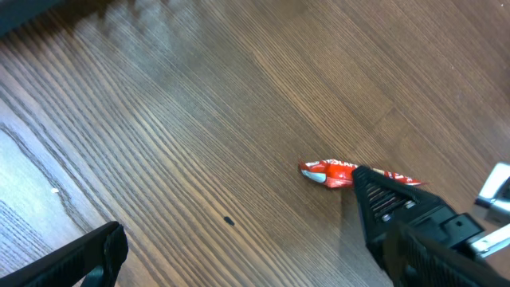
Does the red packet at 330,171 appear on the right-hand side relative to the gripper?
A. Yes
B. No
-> A. Yes
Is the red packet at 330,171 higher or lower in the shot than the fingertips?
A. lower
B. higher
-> B. higher
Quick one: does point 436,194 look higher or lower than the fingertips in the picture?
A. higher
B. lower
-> A. higher
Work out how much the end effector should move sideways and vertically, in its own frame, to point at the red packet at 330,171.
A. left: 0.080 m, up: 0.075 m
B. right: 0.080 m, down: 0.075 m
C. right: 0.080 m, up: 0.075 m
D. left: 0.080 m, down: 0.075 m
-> B. right: 0.080 m, down: 0.075 m
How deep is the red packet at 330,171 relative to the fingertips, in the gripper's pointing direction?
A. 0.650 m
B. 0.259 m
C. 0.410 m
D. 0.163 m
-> D. 0.163 m
